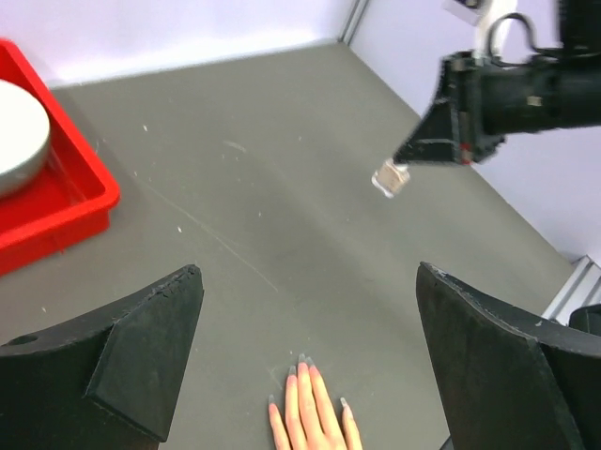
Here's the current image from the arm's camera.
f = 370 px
Camera distance of the nails at <302, 360>? Round it. Tell me briefly.
Answer: It's 17 in away.
Compared with the spot at <169, 293>, is the spot at <307, 52> closer to the camera?
Answer: No
I'm wondering how far the nails at <302, 360> is from the spot at <448, 29>. Round it. Tell me briefly.
Answer: Looks like 27 in.
What depth would a depth sensor at the camera report for the spot at <320, 215>? Round it. Tell me briefly.
Answer: Approximately 22 in.
If I'm looking through this camera, how far away is the spot at <146, 47>? Round it. Tell me briefly.
Answer: Around 24 in.
